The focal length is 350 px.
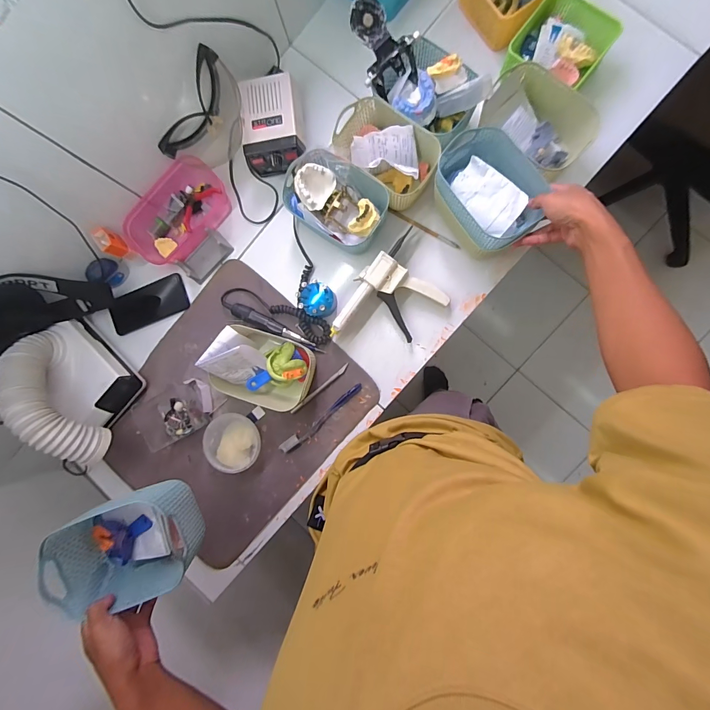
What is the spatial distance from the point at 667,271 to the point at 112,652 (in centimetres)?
183.6

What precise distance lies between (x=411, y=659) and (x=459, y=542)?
72mm

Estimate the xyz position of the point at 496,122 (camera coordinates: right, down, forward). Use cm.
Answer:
(23.5, -38.8, 58.8)

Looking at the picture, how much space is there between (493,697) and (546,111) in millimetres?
746

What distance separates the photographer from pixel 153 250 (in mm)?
671

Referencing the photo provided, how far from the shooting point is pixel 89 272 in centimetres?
65.3

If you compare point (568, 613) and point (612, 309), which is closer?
point (568, 613)

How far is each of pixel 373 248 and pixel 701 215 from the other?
50.73 inches

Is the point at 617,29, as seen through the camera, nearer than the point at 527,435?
Yes

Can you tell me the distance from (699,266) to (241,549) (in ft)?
5.65

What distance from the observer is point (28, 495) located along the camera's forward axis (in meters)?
0.74

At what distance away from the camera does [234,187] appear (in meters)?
0.68

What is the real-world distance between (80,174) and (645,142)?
165.4 centimetres

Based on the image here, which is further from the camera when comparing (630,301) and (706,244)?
(706,244)

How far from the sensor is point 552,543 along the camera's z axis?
0.689 feet

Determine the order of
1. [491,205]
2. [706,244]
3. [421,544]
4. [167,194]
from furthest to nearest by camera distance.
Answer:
1. [706,244]
2. [167,194]
3. [491,205]
4. [421,544]

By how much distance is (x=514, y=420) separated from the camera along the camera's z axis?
1376mm

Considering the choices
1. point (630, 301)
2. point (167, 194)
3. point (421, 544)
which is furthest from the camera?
point (167, 194)

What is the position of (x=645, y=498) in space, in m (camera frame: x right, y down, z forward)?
(0.178, 0.088, 0.216)

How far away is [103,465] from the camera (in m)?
0.70

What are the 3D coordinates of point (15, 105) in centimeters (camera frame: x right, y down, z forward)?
(-42.1, -31.0, 43.8)

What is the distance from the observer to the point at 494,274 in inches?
24.56

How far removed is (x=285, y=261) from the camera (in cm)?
66.4
